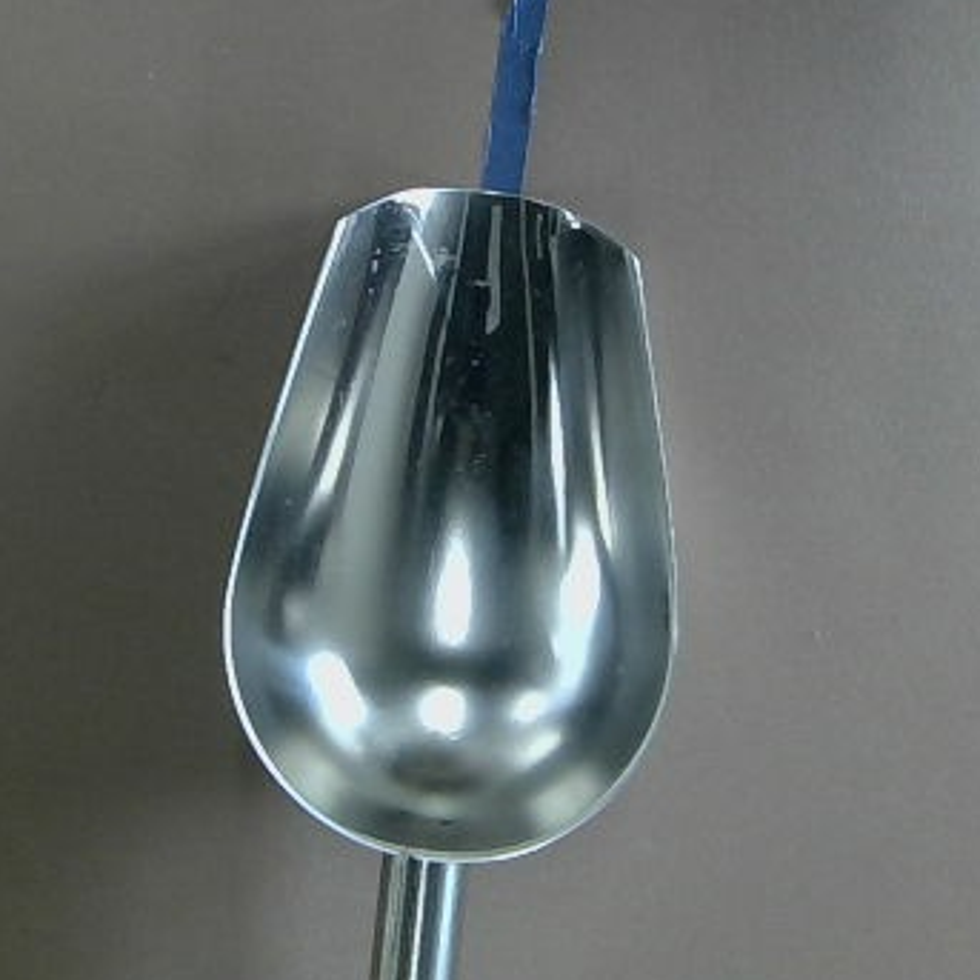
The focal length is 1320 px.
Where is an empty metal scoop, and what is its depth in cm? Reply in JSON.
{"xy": [455, 538], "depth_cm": 29.8}
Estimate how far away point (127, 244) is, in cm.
32.8
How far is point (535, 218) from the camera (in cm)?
31.1
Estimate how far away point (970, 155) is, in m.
0.314
